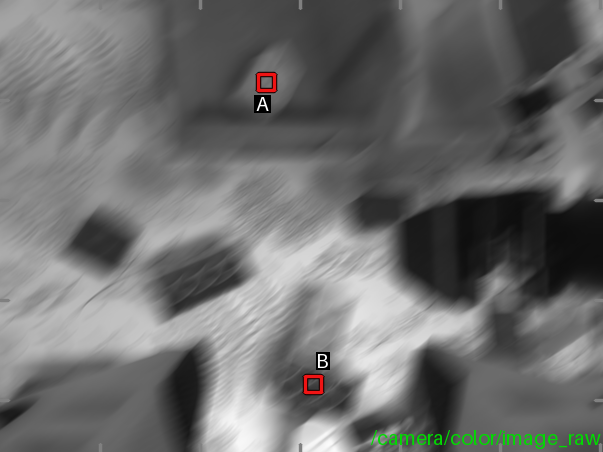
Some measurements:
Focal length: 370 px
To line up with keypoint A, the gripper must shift left.
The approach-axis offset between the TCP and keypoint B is twelve centimetres.
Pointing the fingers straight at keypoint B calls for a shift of zero centimetres right and fifteen centimetres down.
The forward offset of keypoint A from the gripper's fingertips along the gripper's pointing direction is twenty-four centimetres.
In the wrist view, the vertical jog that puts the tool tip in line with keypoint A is five centimetres up.
